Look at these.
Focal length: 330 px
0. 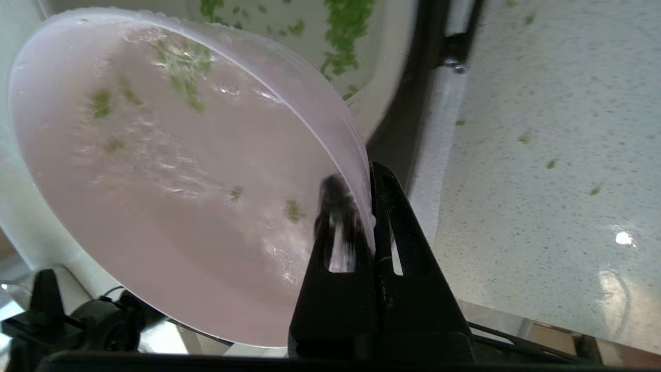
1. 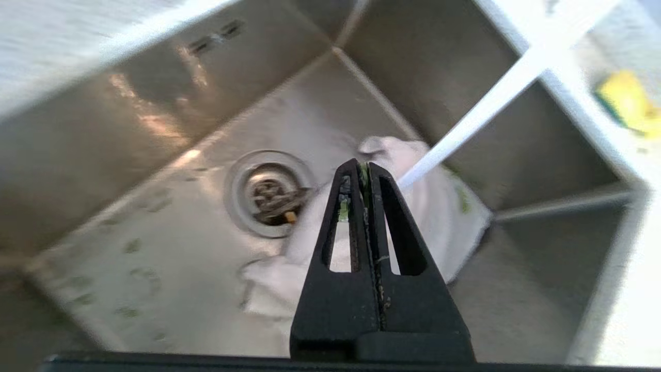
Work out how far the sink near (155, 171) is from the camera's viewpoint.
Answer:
0.417 m, roughly.
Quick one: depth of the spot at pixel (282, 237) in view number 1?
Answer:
Depth: 0.450 m.
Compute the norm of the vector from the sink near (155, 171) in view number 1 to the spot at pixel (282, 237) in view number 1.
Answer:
Best guess: 0.182 m.
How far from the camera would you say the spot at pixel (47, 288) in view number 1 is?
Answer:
I'd estimate 0.363 m.
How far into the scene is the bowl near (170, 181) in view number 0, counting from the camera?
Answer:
I'd say 0.179 m.
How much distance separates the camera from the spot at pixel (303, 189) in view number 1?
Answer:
About 0.467 m from the camera.
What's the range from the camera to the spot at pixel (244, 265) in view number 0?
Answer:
Close to 0.190 m.
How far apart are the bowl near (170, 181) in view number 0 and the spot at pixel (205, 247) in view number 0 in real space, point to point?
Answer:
About 0.042 m apart.
